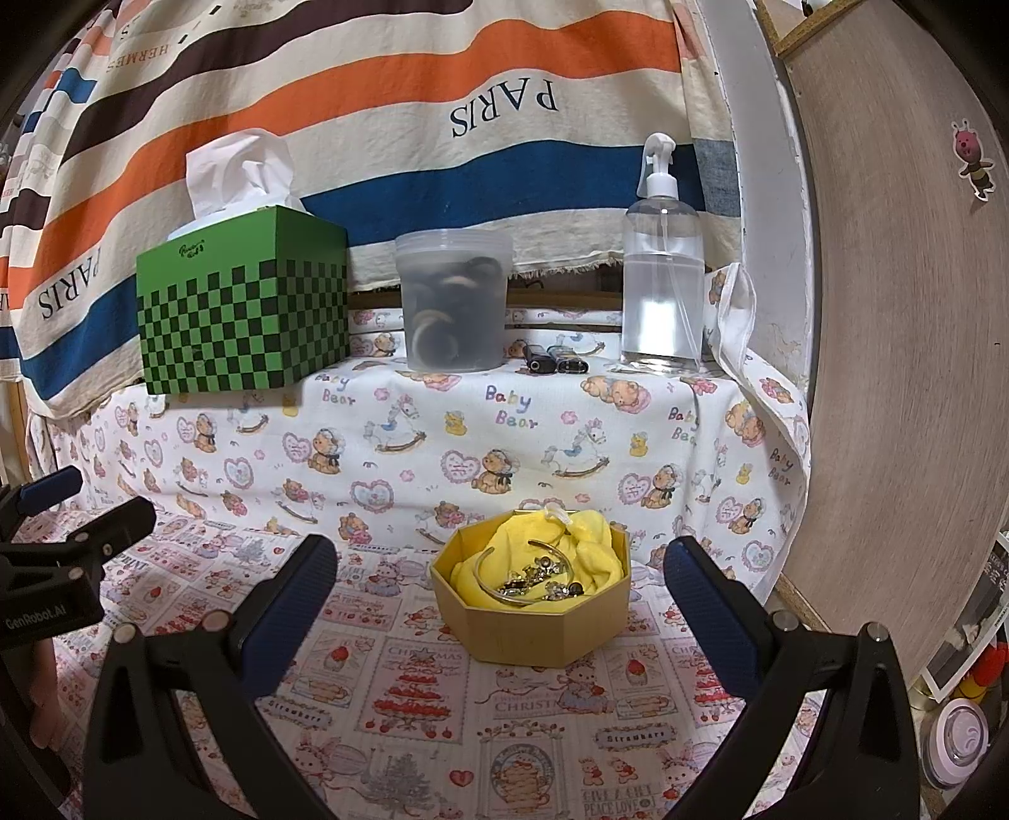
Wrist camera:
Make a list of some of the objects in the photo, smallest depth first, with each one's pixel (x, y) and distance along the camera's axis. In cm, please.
yellow octagonal box: [516, 637]; 17.7 cm
yellow cloth: [586, 542]; 21.9 cm
green checkered tissue box: [257, 299]; 22.0 cm
silver metal bracelet: [518, 584]; 23.5 cm
translucent plastic container: [453, 282]; 25.7 cm
small black object: [538, 361]; 27.3 cm
small black object: [567, 361]; 27.5 cm
clear spray bottle: [664, 270]; 27.5 cm

